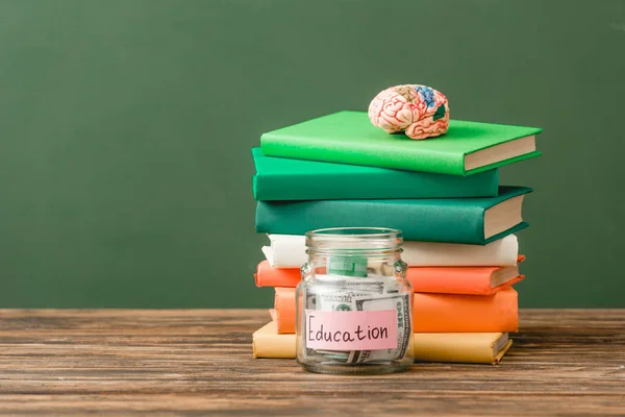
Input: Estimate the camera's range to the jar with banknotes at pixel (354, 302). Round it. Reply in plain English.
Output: From the lens, the jar with banknotes at pixel (354, 302) is about 102 centimeters away.
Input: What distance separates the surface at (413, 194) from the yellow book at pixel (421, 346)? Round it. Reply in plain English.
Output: The vector from the surface at (413, 194) to the yellow book at pixel (421, 346) has a length of 12 centimeters.
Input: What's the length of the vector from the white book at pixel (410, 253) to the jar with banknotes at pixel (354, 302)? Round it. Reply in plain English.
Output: distance from the white book at pixel (410, 253) to the jar with banknotes at pixel (354, 302) is roughly 9 centimeters
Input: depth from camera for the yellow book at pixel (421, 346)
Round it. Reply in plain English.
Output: From where the picture was taken, the yellow book at pixel (421, 346) is about 108 centimeters away.
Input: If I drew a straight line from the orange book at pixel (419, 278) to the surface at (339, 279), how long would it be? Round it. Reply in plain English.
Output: The direct distance between the orange book at pixel (419, 278) and the surface at (339, 279) works out to 9 centimeters.
